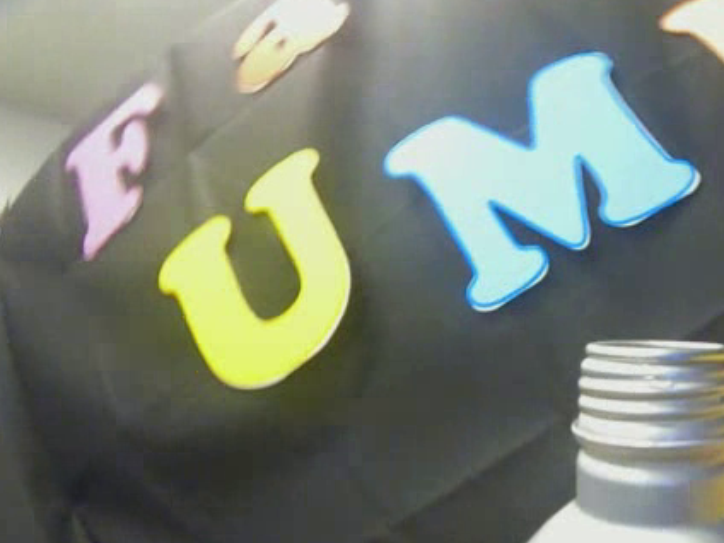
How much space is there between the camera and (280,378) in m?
0.733

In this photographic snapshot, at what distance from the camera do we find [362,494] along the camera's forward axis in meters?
0.660

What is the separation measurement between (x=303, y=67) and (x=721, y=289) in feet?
2.391

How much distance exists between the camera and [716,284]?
1.791 feet

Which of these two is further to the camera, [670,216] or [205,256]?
[205,256]

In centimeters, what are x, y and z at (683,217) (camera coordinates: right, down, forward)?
(36.6, -8.4, 57.9)

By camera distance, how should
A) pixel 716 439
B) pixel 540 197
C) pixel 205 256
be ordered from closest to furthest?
pixel 716 439
pixel 540 197
pixel 205 256

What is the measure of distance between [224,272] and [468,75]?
1.464ft

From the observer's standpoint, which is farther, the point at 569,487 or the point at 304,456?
the point at 304,456

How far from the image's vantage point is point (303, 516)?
68.9 cm

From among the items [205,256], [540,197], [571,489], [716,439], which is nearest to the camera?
[716,439]

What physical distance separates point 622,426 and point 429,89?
2.431 ft

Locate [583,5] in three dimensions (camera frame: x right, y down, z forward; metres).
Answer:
(0.257, -0.462, 0.707)

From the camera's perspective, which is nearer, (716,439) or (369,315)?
(716,439)

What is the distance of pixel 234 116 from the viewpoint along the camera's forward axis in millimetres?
885

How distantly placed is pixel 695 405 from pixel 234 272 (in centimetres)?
76.5

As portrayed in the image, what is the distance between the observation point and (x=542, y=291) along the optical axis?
2.042ft

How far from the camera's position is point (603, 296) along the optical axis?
1.947ft

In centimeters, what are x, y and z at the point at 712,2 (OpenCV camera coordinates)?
(43.3, -49.6, 63.8)

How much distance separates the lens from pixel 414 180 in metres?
0.719

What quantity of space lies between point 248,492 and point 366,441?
212 millimetres

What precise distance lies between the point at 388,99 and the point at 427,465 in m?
0.552

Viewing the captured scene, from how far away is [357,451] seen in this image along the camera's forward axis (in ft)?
2.205
